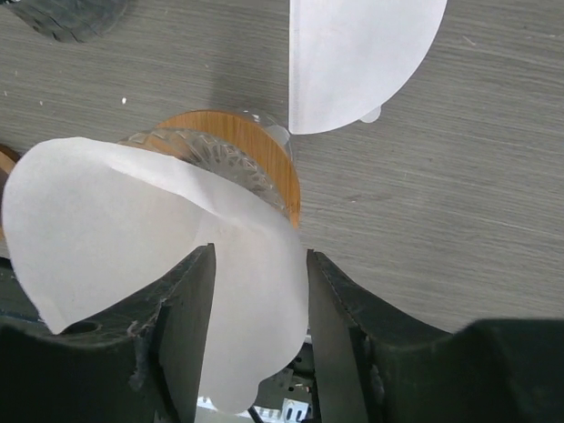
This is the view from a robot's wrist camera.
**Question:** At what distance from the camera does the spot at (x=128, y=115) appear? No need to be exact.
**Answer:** about 14 inches

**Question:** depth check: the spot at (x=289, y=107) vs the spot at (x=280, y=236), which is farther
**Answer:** the spot at (x=289, y=107)

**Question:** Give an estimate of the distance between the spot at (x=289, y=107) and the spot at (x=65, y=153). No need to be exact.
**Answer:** about 9 inches

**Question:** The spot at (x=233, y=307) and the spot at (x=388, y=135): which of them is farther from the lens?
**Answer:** the spot at (x=388, y=135)

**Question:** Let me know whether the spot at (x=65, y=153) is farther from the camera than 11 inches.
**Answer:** no

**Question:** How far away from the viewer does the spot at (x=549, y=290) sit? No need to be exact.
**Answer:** about 15 inches

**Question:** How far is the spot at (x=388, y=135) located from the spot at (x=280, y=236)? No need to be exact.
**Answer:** about 9 inches

